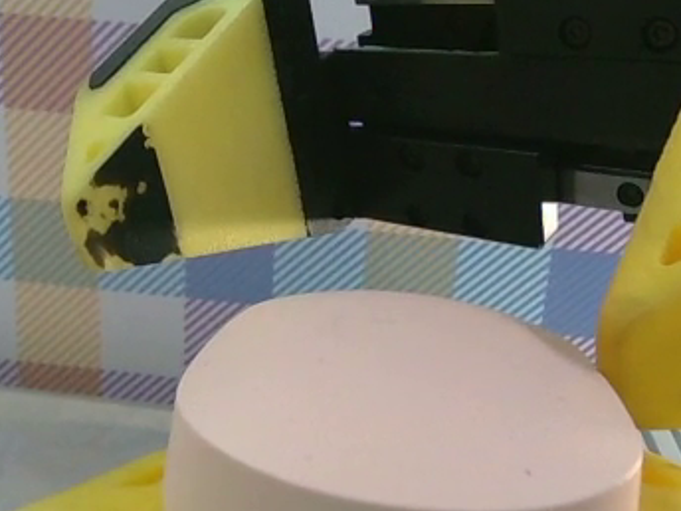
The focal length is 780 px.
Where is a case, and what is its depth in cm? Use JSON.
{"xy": [404, 480], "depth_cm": 5.6}
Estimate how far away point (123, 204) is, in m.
0.135
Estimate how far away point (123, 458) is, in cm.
63.2
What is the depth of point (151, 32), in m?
0.161
